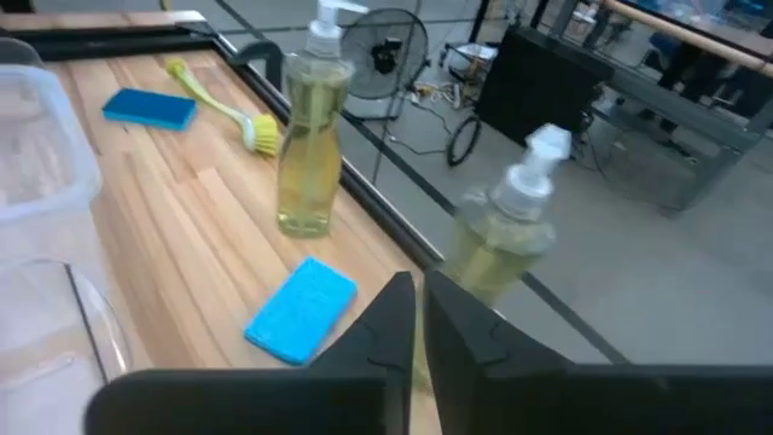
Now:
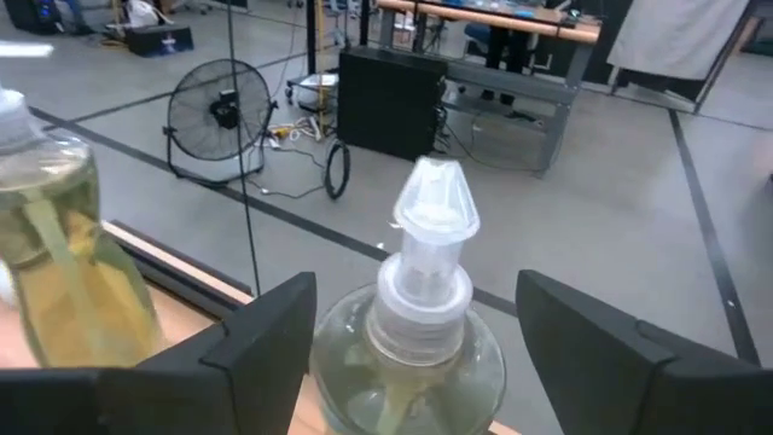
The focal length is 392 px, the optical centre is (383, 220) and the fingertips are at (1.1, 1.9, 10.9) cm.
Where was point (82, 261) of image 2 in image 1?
[323, 134]
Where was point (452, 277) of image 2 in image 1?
[543, 178]
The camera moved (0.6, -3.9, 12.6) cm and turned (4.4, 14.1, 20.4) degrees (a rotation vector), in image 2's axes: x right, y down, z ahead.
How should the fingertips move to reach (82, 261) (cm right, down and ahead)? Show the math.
Match in image 1: (323, 134)
Lens distortion: small
Corrected for the turn = (323, 134) rotated by (-4.4, -14.1, -20.4) degrees = (198, 205)
Disparity in x = 198 - 82 = 116 px
Pixels from centre = 198 - 383 = -185 px
Depth = (focal length * move right - pixels from centre * move ahead) / disparity = (392 * 0.6 - (-185) * 12.6) / 116 = (235.2 - (-2331)) / 116 = 2566.2 / 116 = 22.1 cm
Right of the camera: about -17.2 cm
Down from the camera: about 2.4 cm
Offset = (right, down, depth) - fingertips = (-17.2, 2.4, 22.1) - (1.1, 1.9, 10.9) = (-18.3, 0.5, 11.2) cm
If I closed now, would that point be between the fingertips? no
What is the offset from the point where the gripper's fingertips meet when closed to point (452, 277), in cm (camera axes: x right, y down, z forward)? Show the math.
Match in image 1: (543, 178)
Lens distortion: small
Corrected for the turn = (543, 178) rotated by (-4.4, -14.1, -20.4) degrees = (422, 176)
Disparity in y = 176 - 277 = -101 px
Pixels from centre = 176 - 220 = -44 px
Depth = (focal length * move down - pixels from centre * move ahead) / disparity = (392 * (-3.9) - (-44) * 12.6) / (-101) = (-1528.8 - (-554.4)) / (-101) = -974.4 / (-101) = 9.6 cm
Right of the camera = (x - centre x) * depth / focal length = (452 - 383) * 9.6 / 392 = 1.7 cm
Down from the camera = (y - centre y) * depth / focal length = (277 - 220) * 9.6 / 392 = 1.4 cm
Offset = (right, down, depth) - fingertips = (1.7, 1.4, 9.6) - (1.1, 1.9, 10.9) = (0.6, -0.5, -1.3) cm
If I closed now, would that point be between the fingertips? yes
